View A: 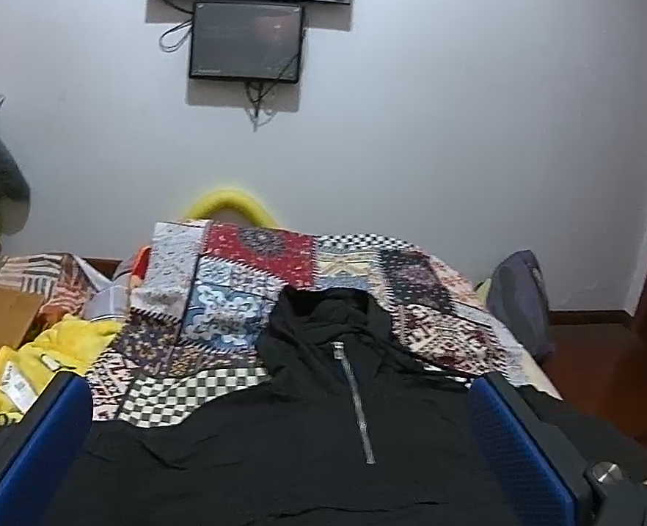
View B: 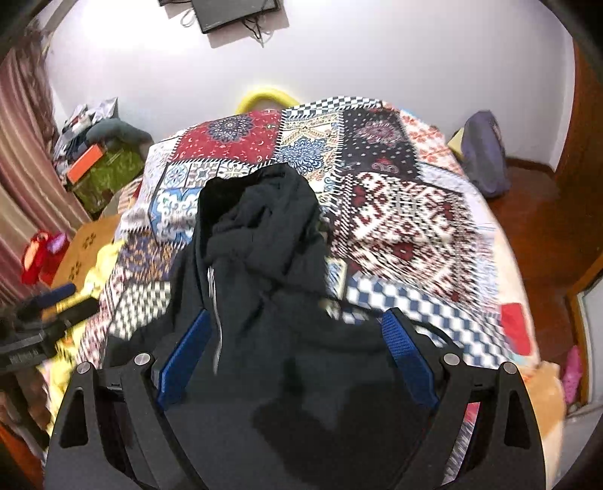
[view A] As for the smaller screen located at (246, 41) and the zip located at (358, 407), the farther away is the smaller screen.
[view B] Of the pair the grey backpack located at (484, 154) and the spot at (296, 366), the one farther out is the grey backpack located at (484, 154).
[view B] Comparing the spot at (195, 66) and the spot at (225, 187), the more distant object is the spot at (195, 66).
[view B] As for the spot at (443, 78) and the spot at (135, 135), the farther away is the spot at (135, 135).
